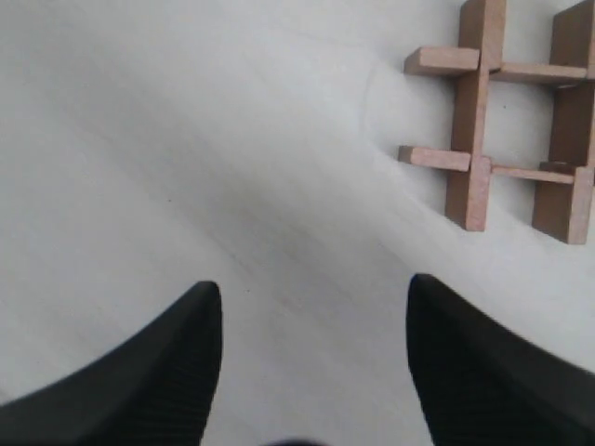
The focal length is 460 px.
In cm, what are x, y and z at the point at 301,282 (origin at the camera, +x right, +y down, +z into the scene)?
(0.2, 3.0, 18.0)

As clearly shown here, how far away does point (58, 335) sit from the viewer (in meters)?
0.19

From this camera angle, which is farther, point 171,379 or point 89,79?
point 89,79

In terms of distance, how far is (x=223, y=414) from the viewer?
18.9cm

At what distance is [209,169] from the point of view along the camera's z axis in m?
0.17

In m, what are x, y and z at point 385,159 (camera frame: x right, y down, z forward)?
(0.033, -0.017, 0.171)

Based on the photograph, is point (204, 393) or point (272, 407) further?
point (272, 407)

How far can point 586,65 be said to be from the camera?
0.470 ft

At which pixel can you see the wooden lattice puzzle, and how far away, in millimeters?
(507, 122), 168 millimeters

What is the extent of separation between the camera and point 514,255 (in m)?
0.17

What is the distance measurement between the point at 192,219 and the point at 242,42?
69mm

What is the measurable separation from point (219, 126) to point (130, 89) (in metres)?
0.04

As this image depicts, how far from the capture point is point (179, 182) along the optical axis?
17.5cm

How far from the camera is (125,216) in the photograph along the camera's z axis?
0.582 ft

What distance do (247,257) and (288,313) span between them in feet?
0.09

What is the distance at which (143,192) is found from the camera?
6.92 inches

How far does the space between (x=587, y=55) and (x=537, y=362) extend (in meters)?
0.11

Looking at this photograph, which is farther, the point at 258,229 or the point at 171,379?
the point at 258,229
